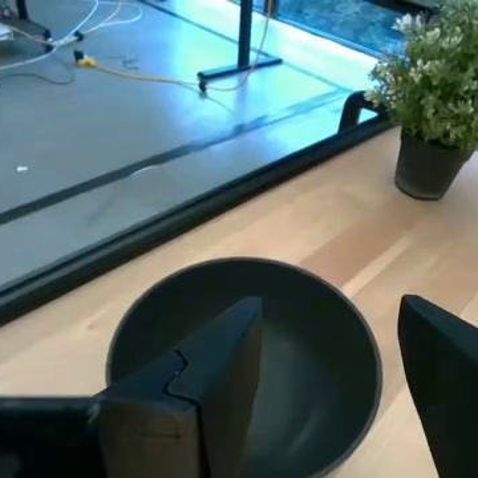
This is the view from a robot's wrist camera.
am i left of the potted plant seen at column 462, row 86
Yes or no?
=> yes
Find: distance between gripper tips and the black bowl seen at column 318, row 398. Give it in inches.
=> 8in
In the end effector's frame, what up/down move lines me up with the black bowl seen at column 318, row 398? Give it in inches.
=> 6in down
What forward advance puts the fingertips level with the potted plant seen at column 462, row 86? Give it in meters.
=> 0.33m
